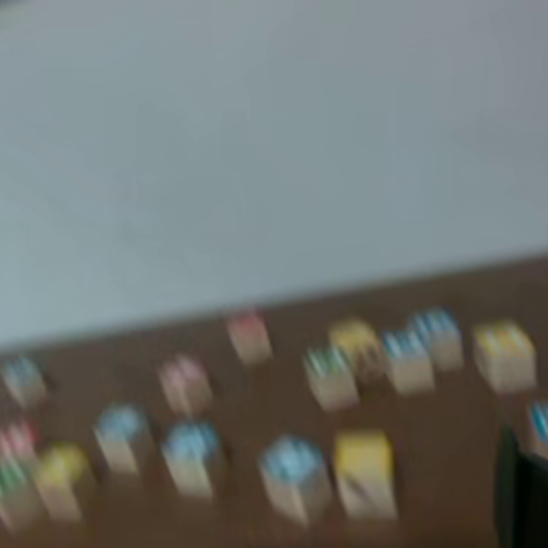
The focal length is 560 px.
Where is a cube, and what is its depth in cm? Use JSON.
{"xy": [405, 347], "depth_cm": 43.4}
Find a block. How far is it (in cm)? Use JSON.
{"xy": [293, 471], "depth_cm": 34.0}
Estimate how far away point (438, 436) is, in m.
0.38
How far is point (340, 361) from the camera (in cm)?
44.0
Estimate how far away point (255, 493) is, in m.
0.37
